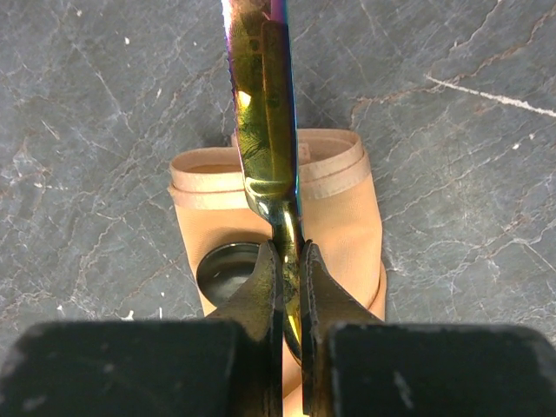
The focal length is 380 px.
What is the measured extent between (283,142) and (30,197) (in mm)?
176

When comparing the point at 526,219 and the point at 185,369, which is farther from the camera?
the point at 526,219

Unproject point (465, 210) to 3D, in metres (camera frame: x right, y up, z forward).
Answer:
(0.088, -0.001, 0.171)

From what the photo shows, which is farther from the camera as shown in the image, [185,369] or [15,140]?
[15,140]

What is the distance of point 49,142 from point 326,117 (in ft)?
0.487

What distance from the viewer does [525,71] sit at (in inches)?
5.89

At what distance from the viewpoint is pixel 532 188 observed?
162 millimetres

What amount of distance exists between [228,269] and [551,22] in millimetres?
170

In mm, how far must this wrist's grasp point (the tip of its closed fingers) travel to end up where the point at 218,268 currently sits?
45

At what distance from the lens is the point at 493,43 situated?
0.490 feet

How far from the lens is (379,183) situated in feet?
0.577

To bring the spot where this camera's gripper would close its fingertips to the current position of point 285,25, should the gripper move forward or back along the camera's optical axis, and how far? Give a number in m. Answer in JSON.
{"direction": "back", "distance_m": 0.047}

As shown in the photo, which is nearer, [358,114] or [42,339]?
[42,339]

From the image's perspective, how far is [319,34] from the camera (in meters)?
0.162

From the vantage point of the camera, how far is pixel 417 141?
0.167 metres

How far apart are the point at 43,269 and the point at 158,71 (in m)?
0.142

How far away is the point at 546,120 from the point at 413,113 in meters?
0.055

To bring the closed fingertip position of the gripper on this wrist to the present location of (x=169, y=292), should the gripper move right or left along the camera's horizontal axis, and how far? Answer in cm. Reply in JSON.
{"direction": "left", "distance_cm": 6.9}

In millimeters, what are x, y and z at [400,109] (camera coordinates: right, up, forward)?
(55, 44, 164)

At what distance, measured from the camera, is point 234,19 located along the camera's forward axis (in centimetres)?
10.0

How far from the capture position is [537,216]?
0.165m

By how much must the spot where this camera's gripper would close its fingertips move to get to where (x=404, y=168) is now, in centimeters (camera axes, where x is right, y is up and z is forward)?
(5.2, 3.6, 2.2)

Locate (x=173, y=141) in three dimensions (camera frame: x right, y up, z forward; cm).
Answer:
(-5.2, 3.4, 19.1)

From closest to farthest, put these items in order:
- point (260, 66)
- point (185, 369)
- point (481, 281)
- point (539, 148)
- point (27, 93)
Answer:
point (185, 369) < point (260, 66) < point (539, 148) < point (481, 281) < point (27, 93)

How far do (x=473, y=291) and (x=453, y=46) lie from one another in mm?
115

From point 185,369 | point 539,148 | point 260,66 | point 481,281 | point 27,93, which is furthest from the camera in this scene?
point 27,93

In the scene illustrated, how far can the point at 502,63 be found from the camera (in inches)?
5.93
